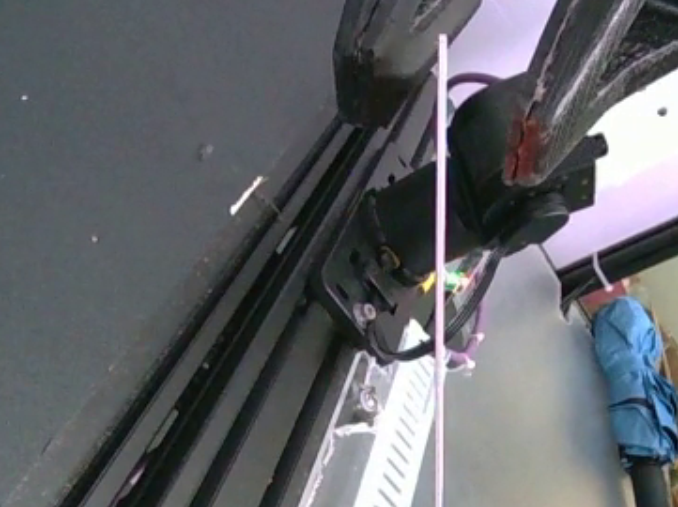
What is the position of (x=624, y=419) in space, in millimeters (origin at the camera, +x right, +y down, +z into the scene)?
(291, 169, 713)

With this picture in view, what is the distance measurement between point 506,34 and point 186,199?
0.458 metres

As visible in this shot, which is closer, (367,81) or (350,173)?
(367,81)

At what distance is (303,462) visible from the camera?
335 millimetres

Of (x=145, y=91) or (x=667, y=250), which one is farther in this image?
(x=667, y=250)

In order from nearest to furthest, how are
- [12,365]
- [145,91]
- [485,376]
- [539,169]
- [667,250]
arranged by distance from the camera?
[539,169]
[12,365]
[145,91]
[485,376]
[667,250]

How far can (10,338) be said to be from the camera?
0.253 metres

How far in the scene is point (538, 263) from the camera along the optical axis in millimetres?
759

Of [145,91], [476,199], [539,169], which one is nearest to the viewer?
[539,169]

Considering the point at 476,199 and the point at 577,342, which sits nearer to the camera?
the point at 476,199

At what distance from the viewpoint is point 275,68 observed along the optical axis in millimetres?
478

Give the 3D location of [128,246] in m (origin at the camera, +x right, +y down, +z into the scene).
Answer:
(-0.084, -0.002, 0.312)

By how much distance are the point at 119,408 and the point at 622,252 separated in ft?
2.021

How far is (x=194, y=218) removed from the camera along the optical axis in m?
0.354

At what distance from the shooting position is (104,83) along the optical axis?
1.127 ft

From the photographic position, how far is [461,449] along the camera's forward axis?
45.9 centimetres

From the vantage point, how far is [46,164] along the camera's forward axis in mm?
297

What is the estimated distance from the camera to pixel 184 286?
32.9 cm

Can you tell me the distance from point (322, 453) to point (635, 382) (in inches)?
19.41

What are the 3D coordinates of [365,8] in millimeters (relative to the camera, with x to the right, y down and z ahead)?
(4, -33, 101)

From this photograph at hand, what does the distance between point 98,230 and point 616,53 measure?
231 mm

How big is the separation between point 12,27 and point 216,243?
0.389 ft

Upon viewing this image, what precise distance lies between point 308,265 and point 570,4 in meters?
0.321
